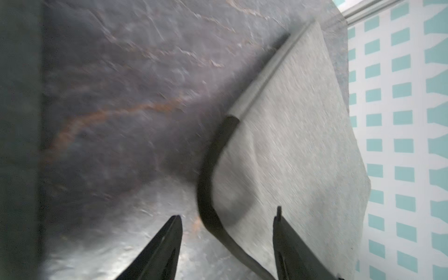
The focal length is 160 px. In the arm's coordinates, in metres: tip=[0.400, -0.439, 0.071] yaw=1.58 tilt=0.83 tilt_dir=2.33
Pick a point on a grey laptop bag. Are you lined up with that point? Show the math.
Grey laptop bag: at (290, 145)
Going straight down, the gripper lands at: (187, 201)
Error right in the picture ~ 0.094 m
Error up in the picture ~ 0.045 m
Picture right, in the arm's axes = (cos(yaw), sin(yaw)) = (cos(1.58), sin(1.58)) = (-0.009, 1.000)
Picture up, in the arm's axes = (-sin(yaw), cos(yaw)) = (-1.000, -0.009)
Move = error right * picture right + error up * picture up = 0.094 * (-0.009, 1.000) + 0.045 * (-1.000, -0.009) = (-0.046, 0.094) m
New position = tip + move = (0.400, -0.439) + (-0.046, 0.094) = (0.354, -0.345) m
Distance to move = sqrt((-0.046)**2 + 0.094**2) = 0.105 m
Lined up (within 0.02 m)? 0.105 >= 0.02, so no
